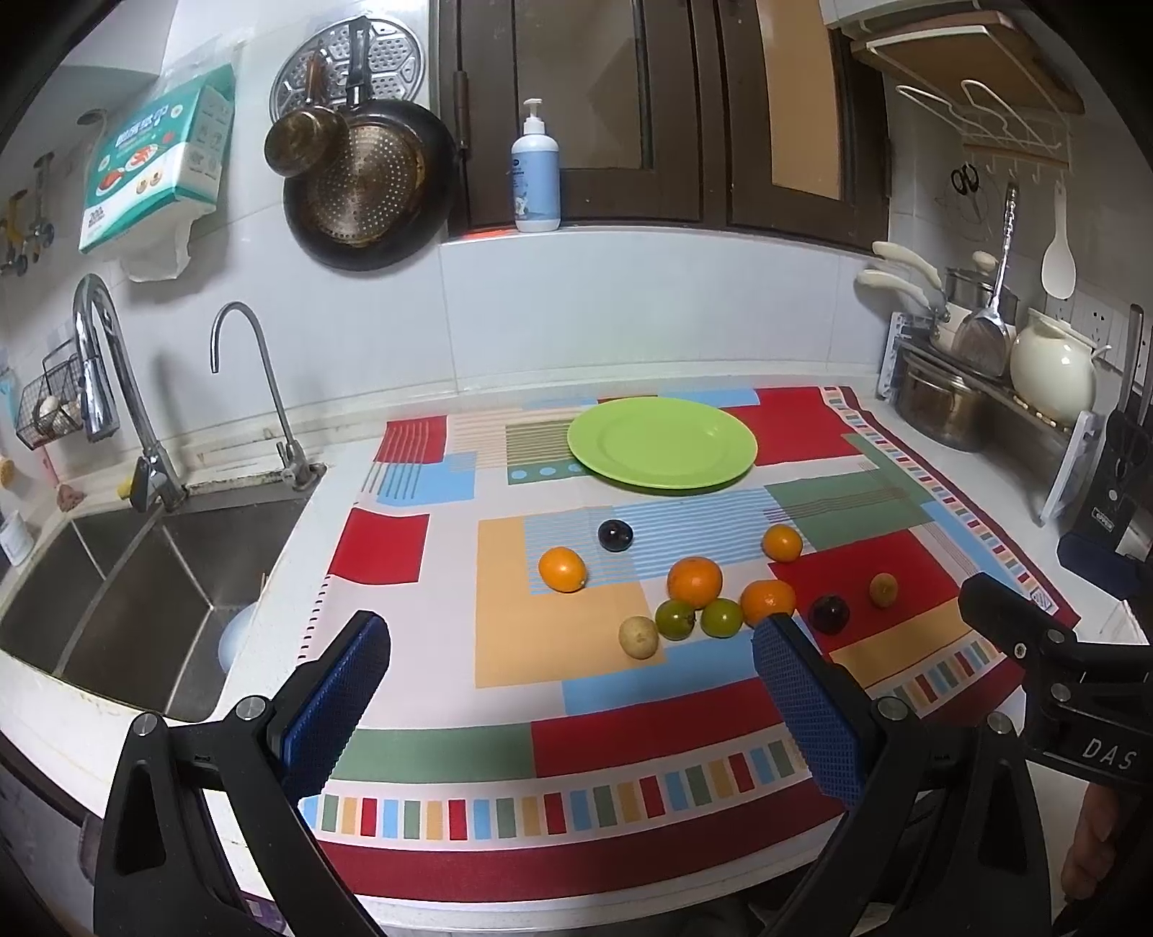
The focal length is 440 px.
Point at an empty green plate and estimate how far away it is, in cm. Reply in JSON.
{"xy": [661, 442], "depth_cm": 51.1}
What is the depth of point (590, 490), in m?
0.446
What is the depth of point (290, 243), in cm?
42.2
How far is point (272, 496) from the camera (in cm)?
49.1
